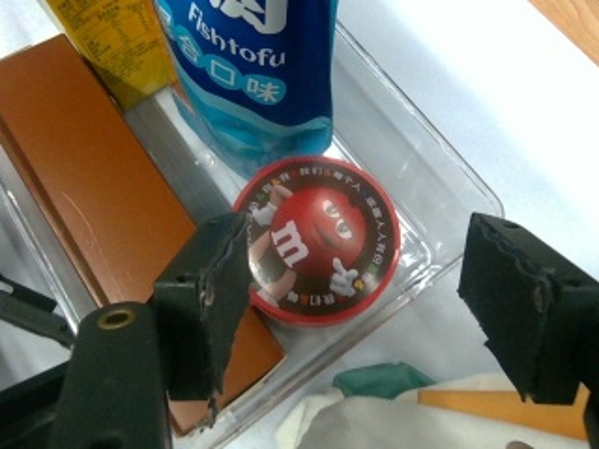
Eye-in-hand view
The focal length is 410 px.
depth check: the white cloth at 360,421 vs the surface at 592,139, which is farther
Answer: The surface at 592,139
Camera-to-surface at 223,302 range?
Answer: 8.0 centimeters
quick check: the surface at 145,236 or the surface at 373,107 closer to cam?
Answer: The surface at 145,236
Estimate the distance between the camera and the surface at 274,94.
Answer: 14.1 centimeters
